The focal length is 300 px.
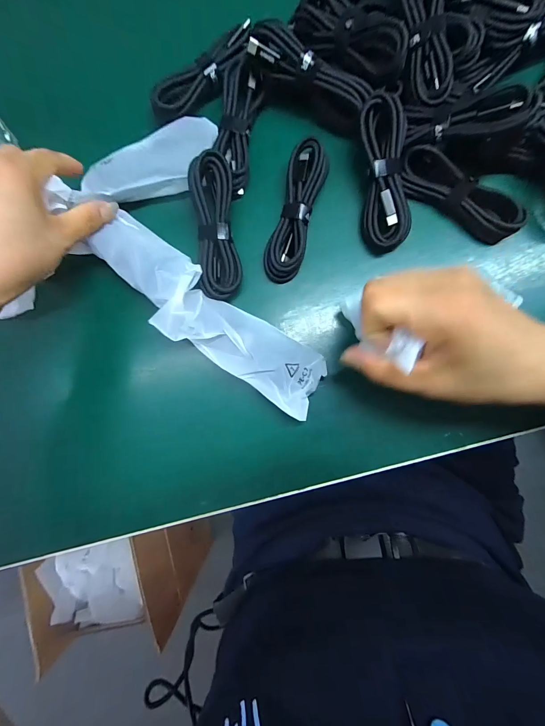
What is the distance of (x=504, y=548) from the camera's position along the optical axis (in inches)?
12.78

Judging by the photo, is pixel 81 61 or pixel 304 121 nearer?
pixel 304 121

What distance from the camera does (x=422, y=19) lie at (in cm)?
23.0

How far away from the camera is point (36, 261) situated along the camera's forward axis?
0.205 m

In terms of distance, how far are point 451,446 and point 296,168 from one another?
26.5cm

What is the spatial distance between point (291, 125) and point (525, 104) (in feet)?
0.571

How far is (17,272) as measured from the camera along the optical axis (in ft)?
0.640

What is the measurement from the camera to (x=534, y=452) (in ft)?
3.065

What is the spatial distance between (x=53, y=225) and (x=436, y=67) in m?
0.307

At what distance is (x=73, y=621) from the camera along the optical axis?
64.8 centimetres

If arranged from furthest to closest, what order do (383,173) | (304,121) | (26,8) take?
1. (26,8)
2. (304,121)
3. (383,173)

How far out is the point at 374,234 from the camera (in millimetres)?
249

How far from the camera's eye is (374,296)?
16.2 centimetres

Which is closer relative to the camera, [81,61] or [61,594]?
[81,61]

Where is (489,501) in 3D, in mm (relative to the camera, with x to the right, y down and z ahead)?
(245, 156, 343)

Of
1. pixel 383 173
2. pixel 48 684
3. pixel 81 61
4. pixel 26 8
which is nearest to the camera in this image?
pixel 383 173

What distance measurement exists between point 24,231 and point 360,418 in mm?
275

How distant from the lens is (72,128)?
48.3 cm

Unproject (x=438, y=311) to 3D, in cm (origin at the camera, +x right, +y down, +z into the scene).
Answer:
(8.2, -2.6, 15.0)

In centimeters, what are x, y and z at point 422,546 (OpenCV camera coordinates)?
(13.4, 16.4, 27.2)

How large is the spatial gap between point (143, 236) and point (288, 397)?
173mm

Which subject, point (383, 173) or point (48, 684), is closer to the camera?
point (383, 173)

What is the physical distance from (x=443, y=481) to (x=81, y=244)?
414mm
